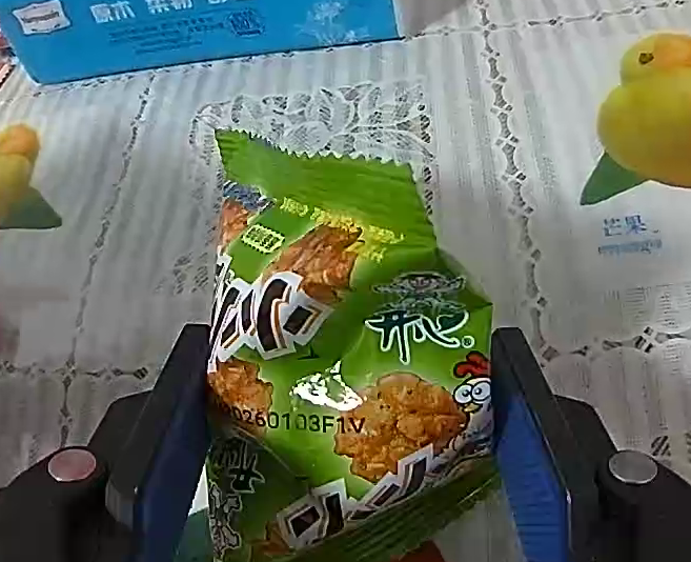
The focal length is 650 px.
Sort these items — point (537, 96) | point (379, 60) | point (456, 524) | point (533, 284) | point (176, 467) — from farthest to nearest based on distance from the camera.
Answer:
1. point (379, 60)
2. point (537, 96)
3. point (533, 284)
4. point (456, 524)
5. point (176, 467)

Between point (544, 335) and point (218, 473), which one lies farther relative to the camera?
point (544, 335)

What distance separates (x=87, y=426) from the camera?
0.163 m

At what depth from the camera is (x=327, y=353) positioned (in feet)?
0.318

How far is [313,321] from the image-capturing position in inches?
3.78

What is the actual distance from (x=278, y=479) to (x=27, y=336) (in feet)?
0.389

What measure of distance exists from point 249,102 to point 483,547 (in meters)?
0.155

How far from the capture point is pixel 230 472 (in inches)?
4.03

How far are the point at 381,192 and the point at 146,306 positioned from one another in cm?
9.8

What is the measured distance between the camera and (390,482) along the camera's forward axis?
9.7cm

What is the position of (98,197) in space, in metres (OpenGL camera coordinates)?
(-0.082, 0.026, -0.203)

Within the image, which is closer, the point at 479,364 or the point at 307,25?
the point at 479,364

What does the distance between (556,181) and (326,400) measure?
0.105 m

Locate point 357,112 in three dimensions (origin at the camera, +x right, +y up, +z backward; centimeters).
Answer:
(0.4, 5.3, -19.9)

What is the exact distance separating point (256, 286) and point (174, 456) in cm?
2.9

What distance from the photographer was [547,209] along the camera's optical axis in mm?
166

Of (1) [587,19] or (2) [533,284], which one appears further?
(1) [587,19]

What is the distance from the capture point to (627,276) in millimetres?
152

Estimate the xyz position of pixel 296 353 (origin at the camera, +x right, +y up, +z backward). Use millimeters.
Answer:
(-7, -11, -97)

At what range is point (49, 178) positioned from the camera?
214 mm

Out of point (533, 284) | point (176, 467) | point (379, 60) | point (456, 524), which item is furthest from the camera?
point (379, 60)

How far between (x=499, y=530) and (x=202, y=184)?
13.1 cm

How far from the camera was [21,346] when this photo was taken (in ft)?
0.587
